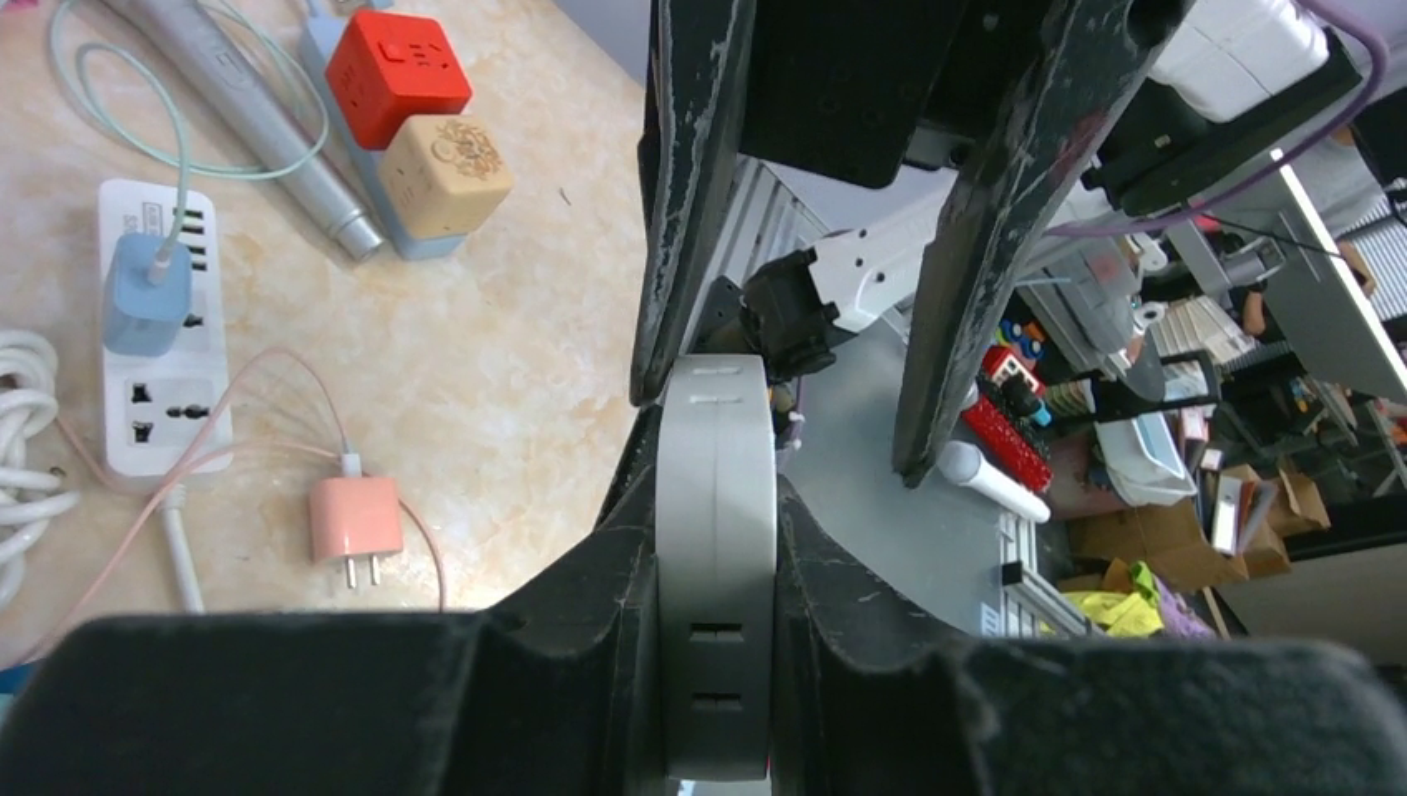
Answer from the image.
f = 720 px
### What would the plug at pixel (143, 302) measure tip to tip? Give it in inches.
about 2.2 in

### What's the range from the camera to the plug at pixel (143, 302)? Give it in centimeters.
about 31.1 cm

